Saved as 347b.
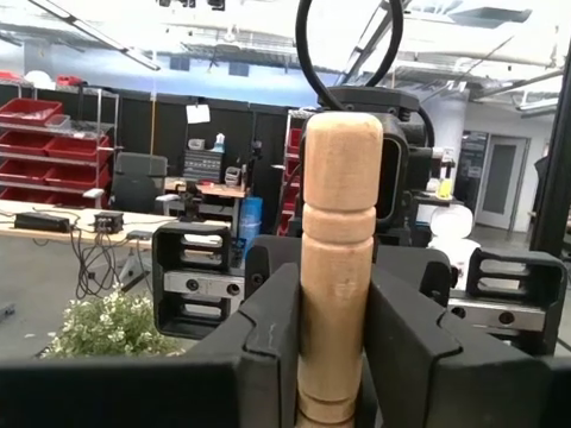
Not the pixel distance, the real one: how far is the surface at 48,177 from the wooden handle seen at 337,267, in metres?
I get 5.28 metres.
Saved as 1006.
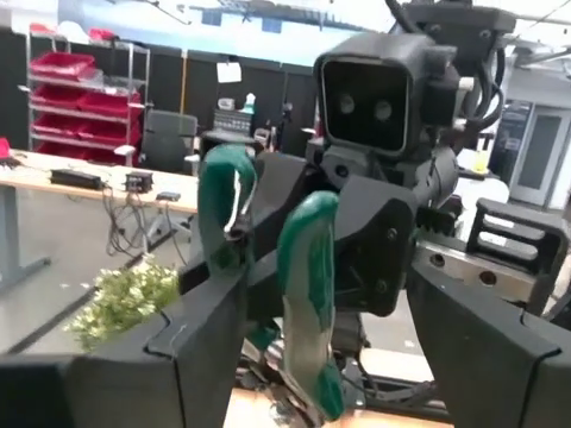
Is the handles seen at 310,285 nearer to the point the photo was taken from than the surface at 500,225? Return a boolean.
True
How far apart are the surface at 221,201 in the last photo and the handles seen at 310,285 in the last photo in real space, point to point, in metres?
approx 0.03 metres
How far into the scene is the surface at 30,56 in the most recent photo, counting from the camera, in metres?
It's 4.66 metres away.
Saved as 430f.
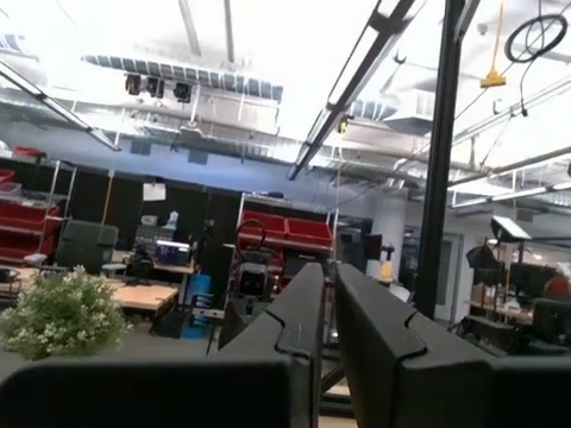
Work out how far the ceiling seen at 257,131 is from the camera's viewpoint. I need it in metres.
4.77 metres, roughly.
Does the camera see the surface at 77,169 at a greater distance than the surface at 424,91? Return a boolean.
True
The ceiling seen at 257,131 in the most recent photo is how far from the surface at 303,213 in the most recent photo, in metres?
~1.20 metres
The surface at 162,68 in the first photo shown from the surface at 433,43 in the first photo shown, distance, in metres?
approx 3.43 metres
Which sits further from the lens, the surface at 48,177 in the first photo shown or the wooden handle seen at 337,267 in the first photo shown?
Probably the surface at 48,177 in the first photo shown.
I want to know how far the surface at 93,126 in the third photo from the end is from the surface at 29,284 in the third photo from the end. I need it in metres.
Around 2.33 metres, point to point.
